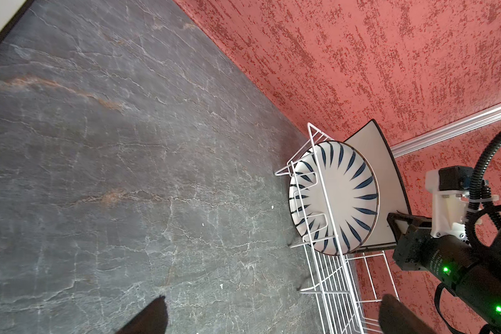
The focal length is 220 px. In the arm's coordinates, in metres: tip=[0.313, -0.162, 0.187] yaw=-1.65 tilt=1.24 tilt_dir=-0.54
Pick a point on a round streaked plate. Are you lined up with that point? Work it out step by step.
Round streaked plate: pixel (350, 183)
Spot straight below the gripper: (108, 318)
Offset right in the image ≈ 0.256 m
Offset up in the image ≈ 0.194 m
Image right, in the arm's axes = (cos(yaw), sin(yaw)) = (cos(-1.65), sin(-1.65)) = (-0.079, -0.997)
Image up, in the arm's axes = (-sin(yaw), cos(yaw)) = (0.997, -0.079)
Move = offset right · image right + offset up · image up = 0.256 · (-0.079, -0.997) + 0.194 · (0.997, -0.079) = (0.173, -0.271) m
Target = tip + move = (0.313, -0.162) + (0.173, -0.271) = (0.486, -0.433) m
Length of the move = √(0.173² + (-0.271)²) = 0.322 m
Lined up (within 0.02 m)? 0.322 ≥ 0.02, so no
